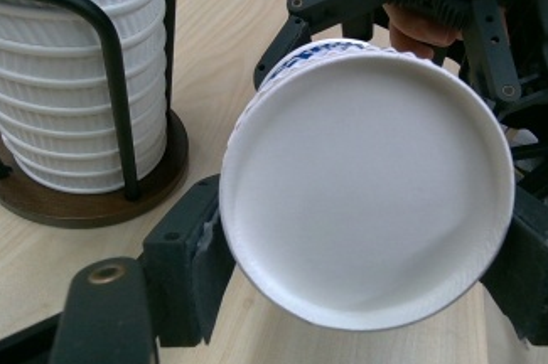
**Question:** the cup, width
Report lengths in mm.
**Answer:** Roughly 57 millimeters.

**Question:** Estimate depth: the cup. Report lengths in mm.
**Answer:** Depth: 74 millimeters.

